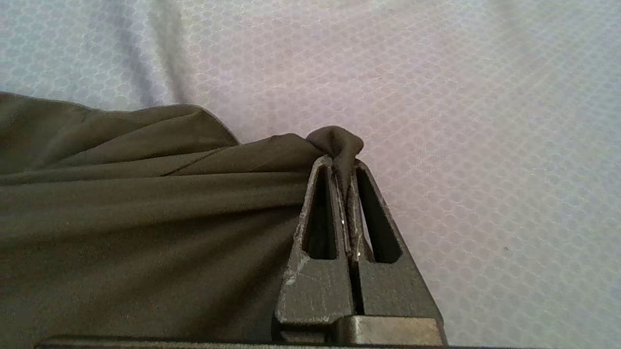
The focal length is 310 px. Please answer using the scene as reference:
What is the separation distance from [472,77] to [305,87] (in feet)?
0.366

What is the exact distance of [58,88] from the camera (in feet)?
0.547

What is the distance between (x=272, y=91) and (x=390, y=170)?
81 millimetres

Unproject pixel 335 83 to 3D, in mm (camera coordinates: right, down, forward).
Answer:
(15, -57, 190)

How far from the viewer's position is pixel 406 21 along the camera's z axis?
0.217m

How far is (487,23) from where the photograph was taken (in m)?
0.227

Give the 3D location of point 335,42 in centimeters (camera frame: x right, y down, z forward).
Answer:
(1.6, -8.7, 20.2)

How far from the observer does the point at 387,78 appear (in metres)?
0.196

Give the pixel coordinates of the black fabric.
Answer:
(146, 204)

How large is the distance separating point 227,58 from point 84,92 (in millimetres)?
79

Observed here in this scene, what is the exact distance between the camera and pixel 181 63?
180 millimetres

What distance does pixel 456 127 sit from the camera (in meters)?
0.189

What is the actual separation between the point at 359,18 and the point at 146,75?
0.140 meters

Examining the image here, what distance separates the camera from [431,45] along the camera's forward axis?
21.2cm

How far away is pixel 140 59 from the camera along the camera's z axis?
0.177 m
